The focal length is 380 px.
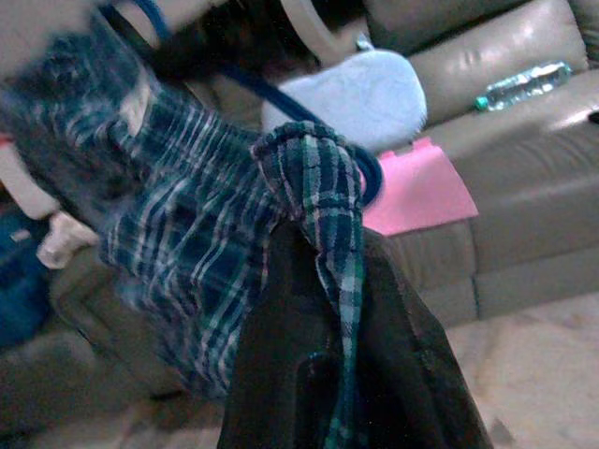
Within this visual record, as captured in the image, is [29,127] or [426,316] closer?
[426,316]

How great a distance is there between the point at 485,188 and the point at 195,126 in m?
0.744

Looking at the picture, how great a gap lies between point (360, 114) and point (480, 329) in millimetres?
636

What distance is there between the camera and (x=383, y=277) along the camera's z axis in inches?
2.60

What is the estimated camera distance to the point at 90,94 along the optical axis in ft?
0.643

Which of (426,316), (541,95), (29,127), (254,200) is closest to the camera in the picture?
(426,316)

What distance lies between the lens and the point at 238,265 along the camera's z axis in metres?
0.114

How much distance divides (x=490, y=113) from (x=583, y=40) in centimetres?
34.2

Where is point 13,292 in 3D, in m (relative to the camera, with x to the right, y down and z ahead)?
(-0.669, 0.154, 0.871)

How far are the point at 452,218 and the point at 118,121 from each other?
67.7cm

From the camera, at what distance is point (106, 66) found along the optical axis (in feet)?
0.647

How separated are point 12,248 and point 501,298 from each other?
1168 millimetres

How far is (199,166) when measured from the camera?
0.145m

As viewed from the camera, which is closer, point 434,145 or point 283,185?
point 283,185

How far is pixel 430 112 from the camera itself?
1.107 m

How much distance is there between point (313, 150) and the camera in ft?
0.248

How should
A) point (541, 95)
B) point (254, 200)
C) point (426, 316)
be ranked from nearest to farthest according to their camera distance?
1. point (426, 316)
2. point (254, 200)
3. point (541, 95)

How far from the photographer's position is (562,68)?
1.006 meters

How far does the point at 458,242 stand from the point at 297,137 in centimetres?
76.4

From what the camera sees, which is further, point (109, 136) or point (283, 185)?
point (109, 136)

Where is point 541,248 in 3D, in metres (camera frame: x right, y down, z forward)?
(0.516, 0.049, 0.807)

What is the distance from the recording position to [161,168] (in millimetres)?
156

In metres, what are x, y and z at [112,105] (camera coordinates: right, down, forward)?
(-0.095, -0.061, 0.188)
